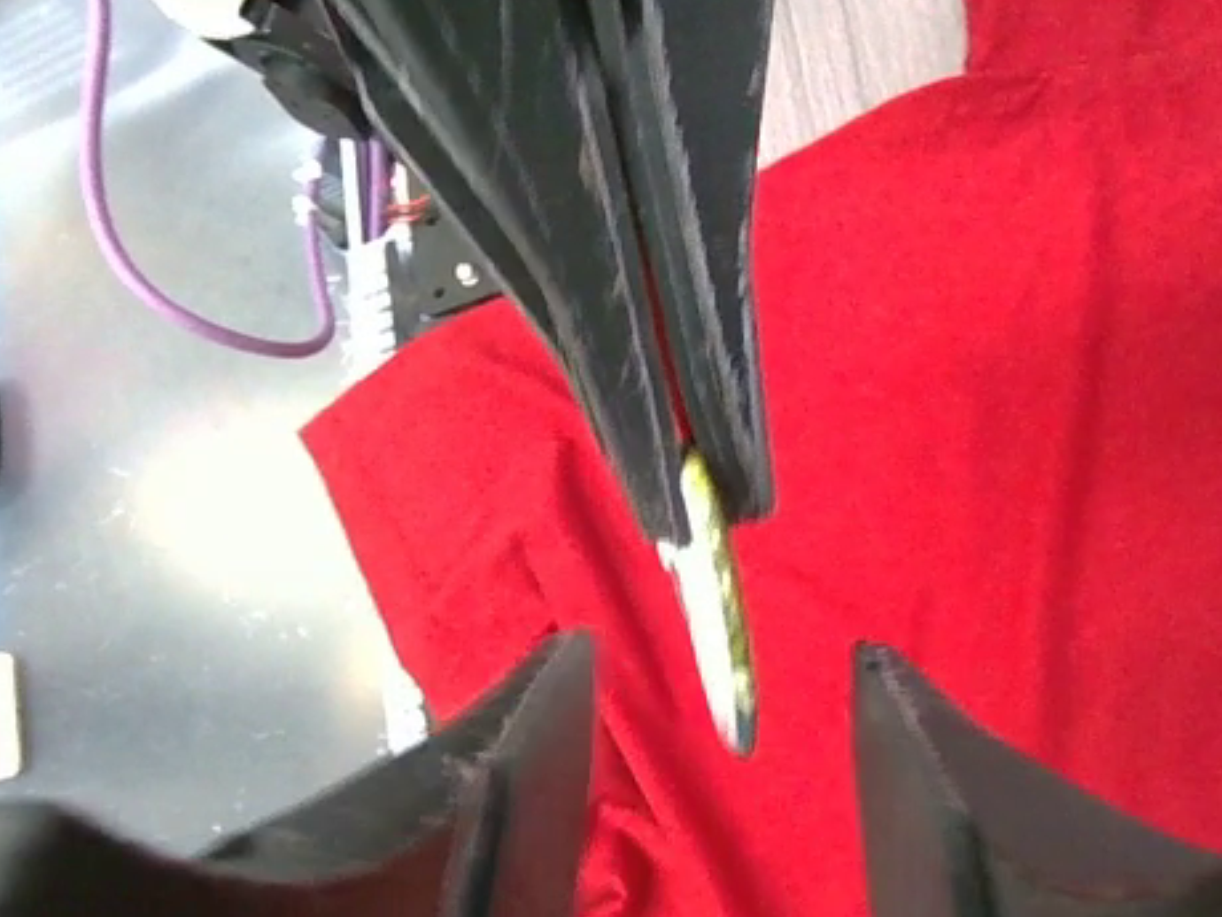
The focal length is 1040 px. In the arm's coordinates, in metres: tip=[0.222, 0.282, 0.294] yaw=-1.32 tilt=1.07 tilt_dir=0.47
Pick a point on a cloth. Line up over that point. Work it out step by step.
Cloth: at (1178, 320)
Spot straight below the gripper: (723, 664)
Offset right in the image ≈ 0.075 m
Offset up in the image ≈ 0.141 m
Image right, in the arm's axes = (cos(yaw), sin(yaw)) = (cos(-1.32), sin(-1.32)) = (0.248, -0.969)
Image up, in the arm's axes = (-sin(yaw), cos(yaw)) = (0.969, 0.248)
Move = offset right × image right + offset up × image up = 0.075 × (0.248, -0.969) + 0.141 × (0.969, 0.248) = (0.155, -0.038) m
New position = tip + move = (0.222, 0.282) + (0.155, -0.038) = (0.377, 0.244) m
Distance to move = √(0.155² + (-0.038)²) = 0.160 m
Already lined up (within 0.02 m)? 0.160 ≥ 0.02, so no
